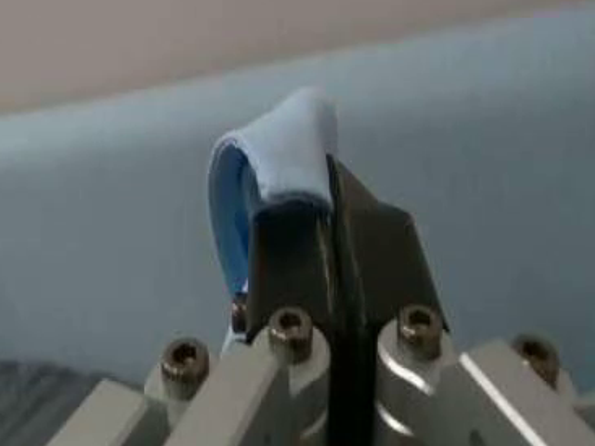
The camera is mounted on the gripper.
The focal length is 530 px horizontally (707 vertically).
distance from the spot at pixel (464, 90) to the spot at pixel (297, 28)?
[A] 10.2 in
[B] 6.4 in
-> [A]
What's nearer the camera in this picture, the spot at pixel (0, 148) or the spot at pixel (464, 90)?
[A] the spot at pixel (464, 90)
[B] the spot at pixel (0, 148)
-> [A]
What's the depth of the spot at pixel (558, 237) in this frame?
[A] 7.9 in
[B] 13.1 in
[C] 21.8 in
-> [C]
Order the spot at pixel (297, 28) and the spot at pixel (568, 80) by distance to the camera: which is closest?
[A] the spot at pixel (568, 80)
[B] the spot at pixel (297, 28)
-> [A]
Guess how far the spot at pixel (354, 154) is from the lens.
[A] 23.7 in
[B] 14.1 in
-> [A]
